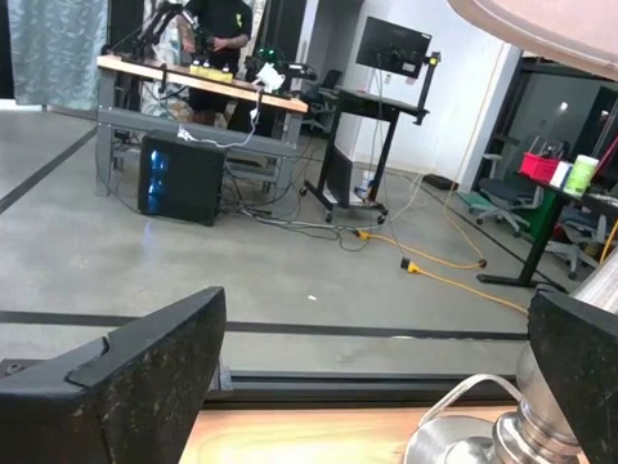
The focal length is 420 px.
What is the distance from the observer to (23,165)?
2.83 meters

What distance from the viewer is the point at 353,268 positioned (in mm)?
2459

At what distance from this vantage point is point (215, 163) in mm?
2543

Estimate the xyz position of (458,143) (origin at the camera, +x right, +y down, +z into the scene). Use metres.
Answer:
(1.616, -0.948, 4.380)

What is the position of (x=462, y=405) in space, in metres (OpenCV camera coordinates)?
(0.133, 0.149, 0.347)

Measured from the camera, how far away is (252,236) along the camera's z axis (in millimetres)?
2576

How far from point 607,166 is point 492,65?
1.59 metres

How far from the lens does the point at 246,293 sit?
1.98 meters

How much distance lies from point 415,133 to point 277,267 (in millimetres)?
2794

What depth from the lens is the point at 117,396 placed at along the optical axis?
6.6 centimetres

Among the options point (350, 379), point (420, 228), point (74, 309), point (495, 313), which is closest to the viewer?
point (350, 379)

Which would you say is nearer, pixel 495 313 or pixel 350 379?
pixel 350 379

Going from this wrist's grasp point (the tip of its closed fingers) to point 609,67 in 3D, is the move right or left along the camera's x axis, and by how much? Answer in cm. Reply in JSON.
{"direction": "right", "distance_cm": 14.4}

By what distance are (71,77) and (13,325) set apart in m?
3.09

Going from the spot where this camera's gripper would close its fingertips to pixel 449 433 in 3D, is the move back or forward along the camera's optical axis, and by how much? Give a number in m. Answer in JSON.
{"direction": "forward", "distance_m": 0.174}

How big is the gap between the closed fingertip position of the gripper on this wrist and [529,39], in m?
0.19

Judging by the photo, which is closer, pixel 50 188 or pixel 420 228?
pixel 50 188

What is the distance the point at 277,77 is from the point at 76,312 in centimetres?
150.4

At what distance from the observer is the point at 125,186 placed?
2.90m

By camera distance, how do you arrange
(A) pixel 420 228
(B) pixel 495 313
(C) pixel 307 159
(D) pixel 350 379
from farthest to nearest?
(C) pixel 307 159 > (A) pixel 420 228 > (B) pixel 495 313 > (D) pixel 350 379

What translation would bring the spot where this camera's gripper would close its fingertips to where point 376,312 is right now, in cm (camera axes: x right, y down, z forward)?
(32.1, 38.1, 194.6)

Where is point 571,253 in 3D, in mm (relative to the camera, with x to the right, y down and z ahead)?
(2215, 179, 3349)

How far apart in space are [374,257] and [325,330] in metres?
0.97

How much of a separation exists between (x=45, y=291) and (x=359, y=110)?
2182 mm

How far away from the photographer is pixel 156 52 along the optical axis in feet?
7.81

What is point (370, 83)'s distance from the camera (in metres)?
3.76

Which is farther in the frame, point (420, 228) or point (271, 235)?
point (420, 228)
